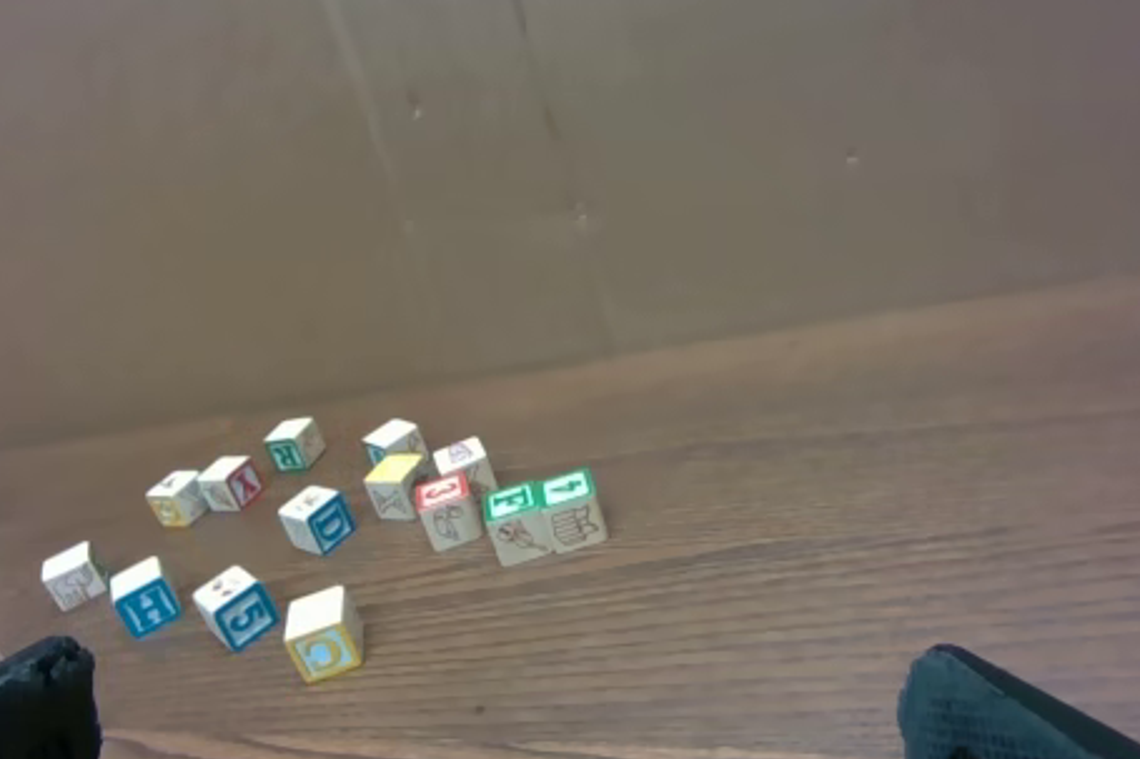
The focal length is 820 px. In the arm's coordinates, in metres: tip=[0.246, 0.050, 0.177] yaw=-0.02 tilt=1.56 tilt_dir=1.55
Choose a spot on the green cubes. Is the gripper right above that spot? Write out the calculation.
Green cubes: at (547, 509)
Spot straight below the gripper: below the picture
Gap right in the picture ≈ -0.035 m
Gap up in the picture ≈ 0.289 m
Picture right, in the arm's axes = (cos(yaw), sin(yaw)) = (cos(-0.02), sin(-0.02)) = (1.000, -0.020)
Picture up, in the arm's axes = (-sin(yaw), cos(yaw)) = (0.020, 1.000)
Move = gap right · picture right + gap up · picture up = -0.035 · (1.000, -0.020) + 0.289 · (0.020, 1.000) = (-0.029, 0.290) m
New position = tip + move = (0.246, 0.050) + (-0.029, 0.290) = (0.217, 0.340) m
Length of the move = √((-0.029)² + 0.290²) = 0.291 m
Lined up (within 0.02 m)? 0.291 ≥ 0.02, so no
